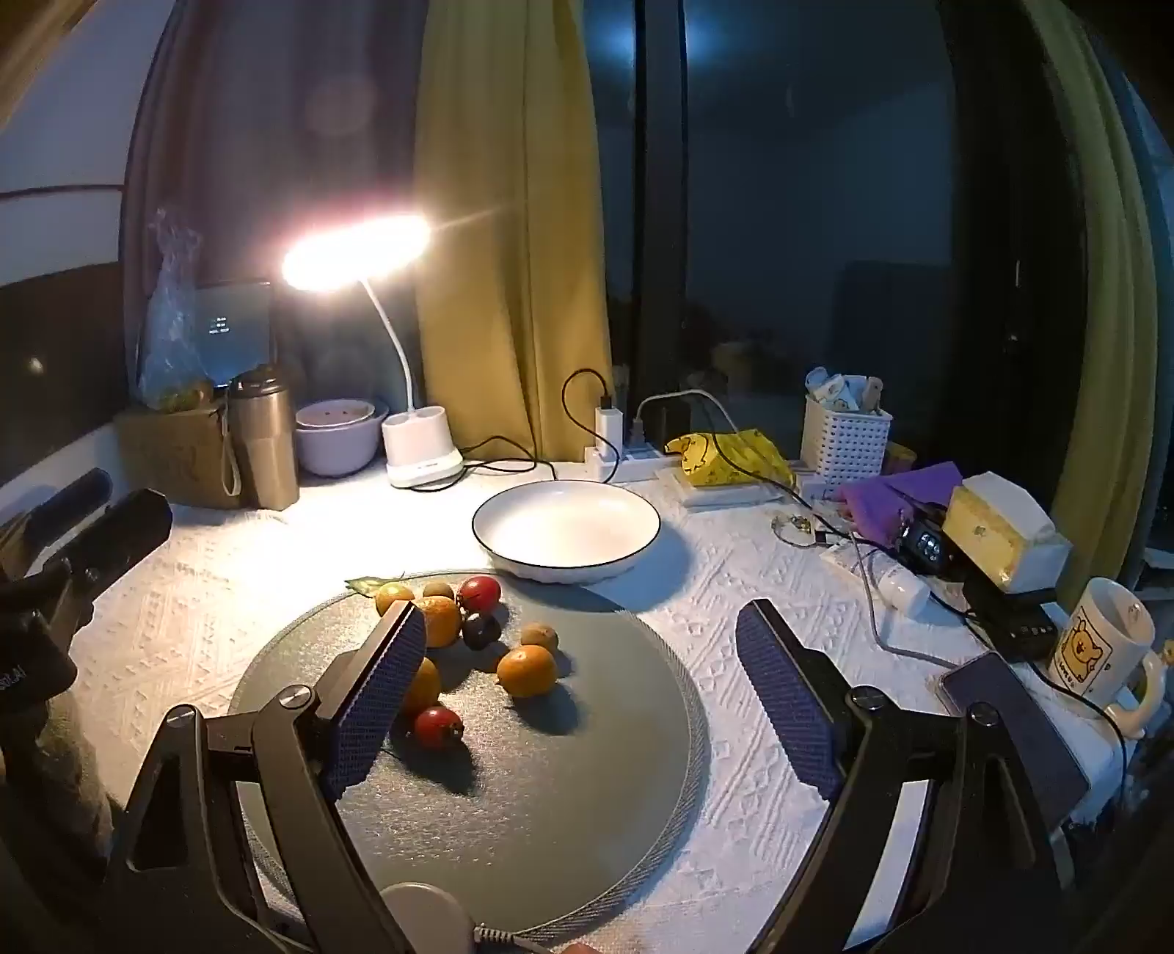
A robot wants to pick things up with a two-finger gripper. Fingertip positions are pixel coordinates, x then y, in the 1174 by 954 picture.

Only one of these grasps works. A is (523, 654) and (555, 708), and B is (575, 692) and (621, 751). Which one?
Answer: A

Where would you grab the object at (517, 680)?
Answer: [[480, 699], [568, 662]]

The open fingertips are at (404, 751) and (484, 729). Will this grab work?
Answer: Yes

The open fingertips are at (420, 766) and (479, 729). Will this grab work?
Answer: Yes

